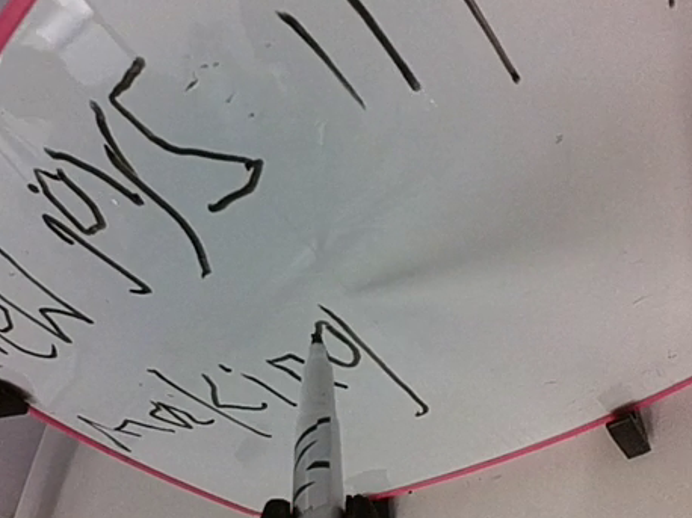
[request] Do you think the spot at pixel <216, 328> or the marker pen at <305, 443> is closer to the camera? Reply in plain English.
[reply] The marker pen at <305, 443> is closer.
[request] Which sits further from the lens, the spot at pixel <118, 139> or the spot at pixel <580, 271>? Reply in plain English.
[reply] The spot at pixel <580, 271> is more distant.
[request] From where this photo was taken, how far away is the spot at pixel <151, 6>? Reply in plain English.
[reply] Roughly 3.9 inches.
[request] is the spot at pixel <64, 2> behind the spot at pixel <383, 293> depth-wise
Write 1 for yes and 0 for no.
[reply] 0
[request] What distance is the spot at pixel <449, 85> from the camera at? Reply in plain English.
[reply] Estimated at 4.5 inches.
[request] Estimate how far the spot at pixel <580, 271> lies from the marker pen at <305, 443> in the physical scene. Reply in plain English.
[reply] The distance is about 4.1 inches.
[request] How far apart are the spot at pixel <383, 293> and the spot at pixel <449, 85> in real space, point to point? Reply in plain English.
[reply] Looks like 2.8 inches.
